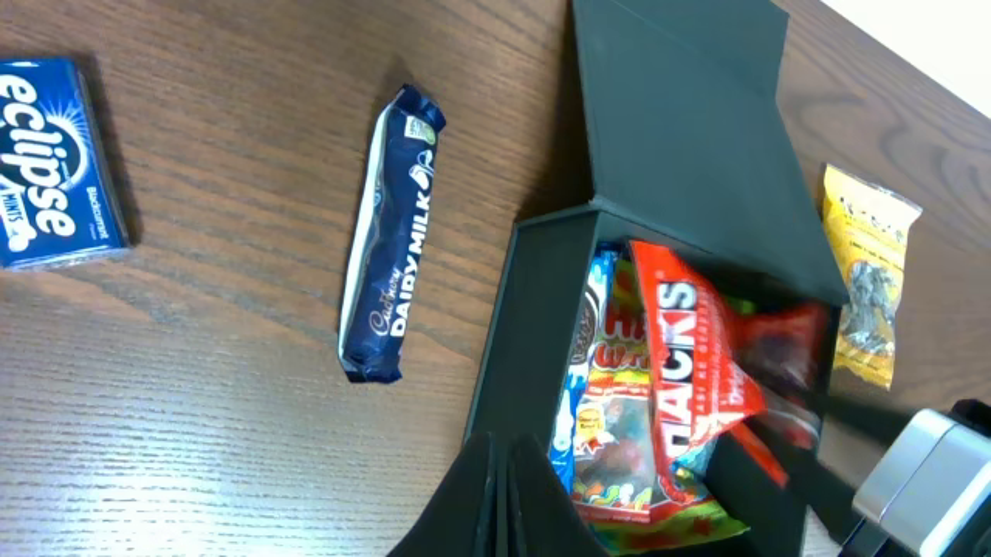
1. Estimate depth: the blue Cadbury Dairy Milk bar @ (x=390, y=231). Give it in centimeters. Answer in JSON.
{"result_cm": 24.7}
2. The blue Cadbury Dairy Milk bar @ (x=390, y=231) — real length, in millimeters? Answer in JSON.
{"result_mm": 147}
